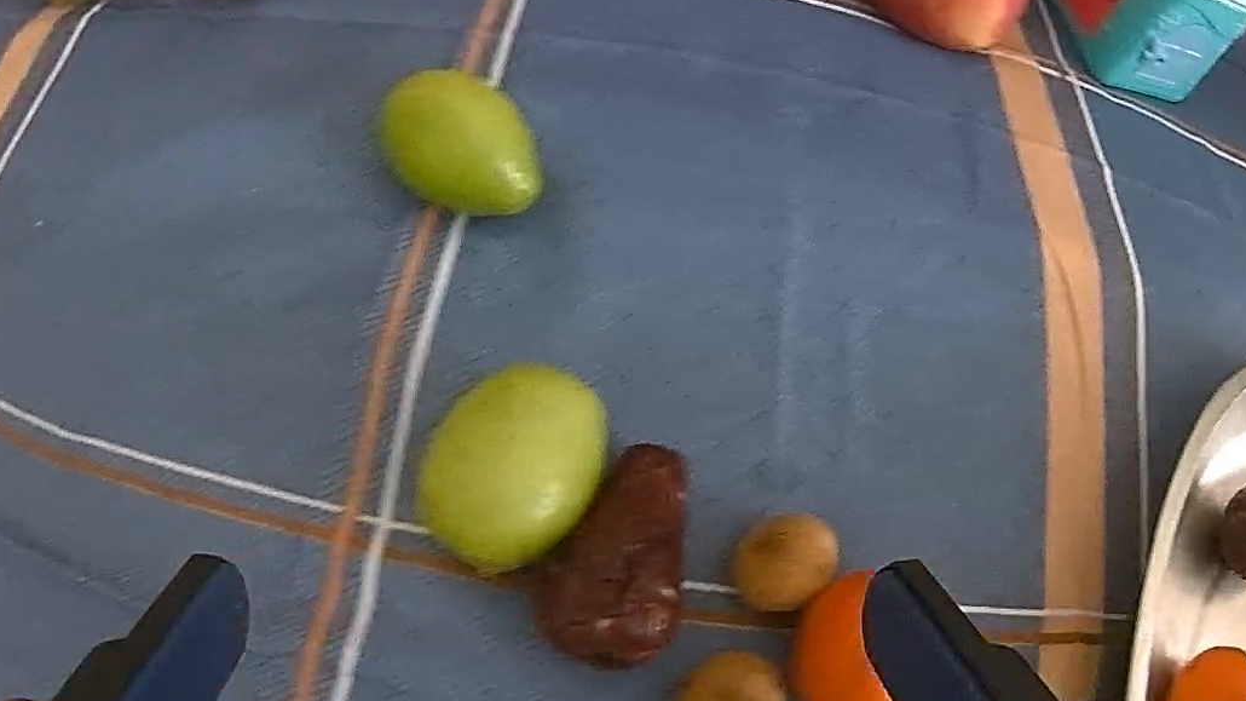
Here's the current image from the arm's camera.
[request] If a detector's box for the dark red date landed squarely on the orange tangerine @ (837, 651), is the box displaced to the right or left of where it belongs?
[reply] Right
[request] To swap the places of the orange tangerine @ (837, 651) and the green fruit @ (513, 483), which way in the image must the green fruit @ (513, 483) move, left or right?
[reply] Right
